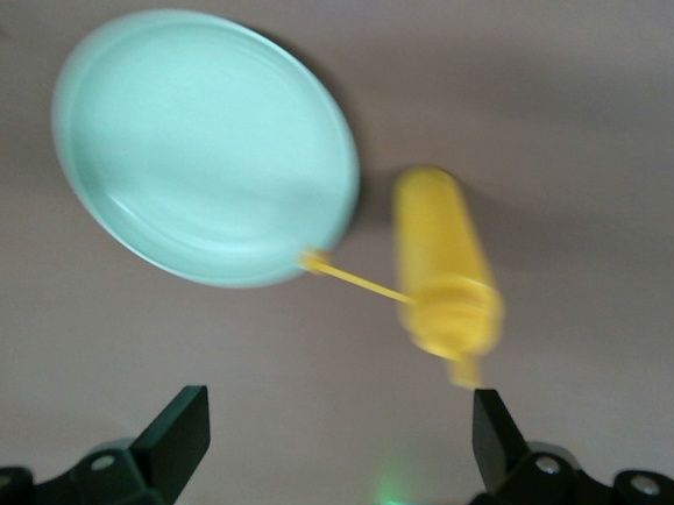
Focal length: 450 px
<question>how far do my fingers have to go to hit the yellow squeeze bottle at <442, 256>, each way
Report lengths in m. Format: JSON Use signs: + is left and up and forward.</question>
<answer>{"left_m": -0.047, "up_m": 0.039, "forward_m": 0.080}</answer>
